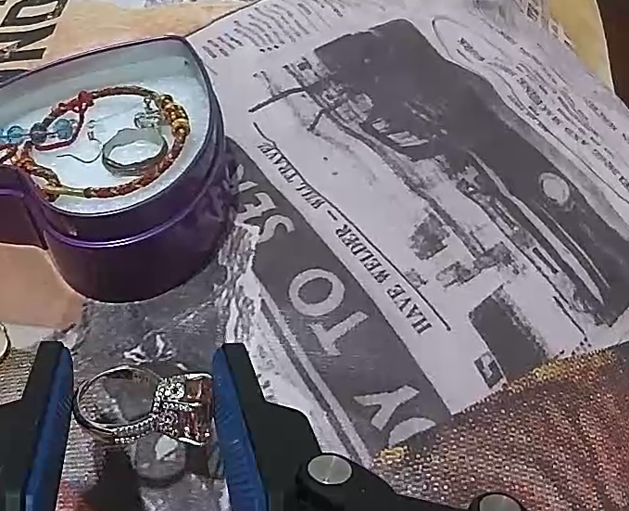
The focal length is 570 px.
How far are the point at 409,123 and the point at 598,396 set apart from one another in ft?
0.407

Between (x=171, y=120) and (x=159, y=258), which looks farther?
(x=171, y=120)

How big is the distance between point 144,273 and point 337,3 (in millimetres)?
188

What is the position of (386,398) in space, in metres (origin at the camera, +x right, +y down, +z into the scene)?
(0.020, 0.036, 0.146)

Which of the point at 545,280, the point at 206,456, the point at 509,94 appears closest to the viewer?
the point at 206,456

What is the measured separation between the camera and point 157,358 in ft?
0.505

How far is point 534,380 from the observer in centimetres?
15.2

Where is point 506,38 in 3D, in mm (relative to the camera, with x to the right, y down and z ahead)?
(104, -105, 268)

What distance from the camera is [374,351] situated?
154mm

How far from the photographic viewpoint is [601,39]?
436 millimetres

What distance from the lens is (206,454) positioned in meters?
0.137

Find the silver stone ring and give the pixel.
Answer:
[153, 407]

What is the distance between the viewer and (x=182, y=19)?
26.4cm

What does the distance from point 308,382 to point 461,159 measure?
10.4cm

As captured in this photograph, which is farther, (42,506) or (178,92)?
(178,92)

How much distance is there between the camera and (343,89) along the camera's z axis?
0.236 m

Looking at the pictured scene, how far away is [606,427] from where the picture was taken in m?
0.146

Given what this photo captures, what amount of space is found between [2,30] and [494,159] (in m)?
0.258
